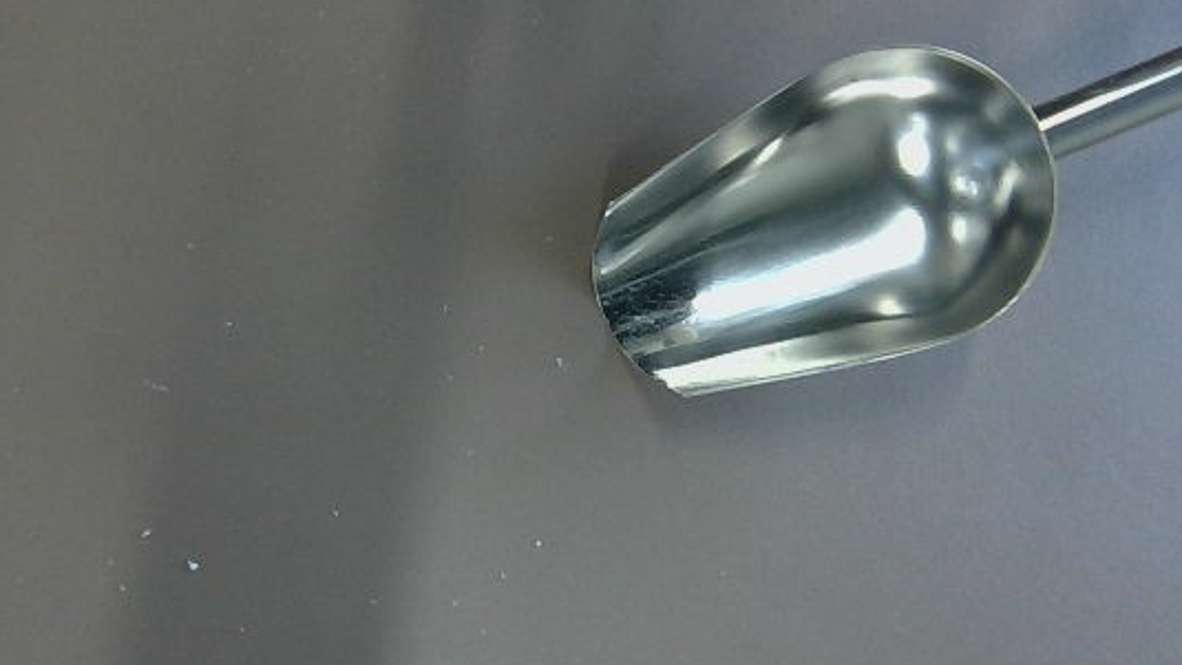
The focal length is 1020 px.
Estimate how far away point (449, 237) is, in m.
0.36
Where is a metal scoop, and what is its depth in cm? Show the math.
Location: (831, 224)
Endpoints: (899, 48), (956, 336)
Size in the image = sqrt((956 - 899)^2 + (336 - 48)^2) = 294 px
True size ≈ 9.3 cm
Distance from the camera = focal length * true size / size in the image = 1020 * 9.3 / 294 = 32.3 cm
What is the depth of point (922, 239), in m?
0.34
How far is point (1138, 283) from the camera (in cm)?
36.2
